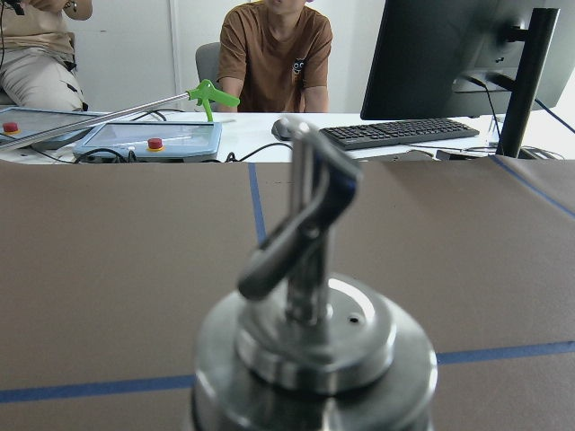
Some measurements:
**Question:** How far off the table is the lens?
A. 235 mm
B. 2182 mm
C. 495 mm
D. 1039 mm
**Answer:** A

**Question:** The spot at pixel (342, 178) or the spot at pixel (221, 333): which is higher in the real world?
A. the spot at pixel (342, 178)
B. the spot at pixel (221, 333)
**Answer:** A

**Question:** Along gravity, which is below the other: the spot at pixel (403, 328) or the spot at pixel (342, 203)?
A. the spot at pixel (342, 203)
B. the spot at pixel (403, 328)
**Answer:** B

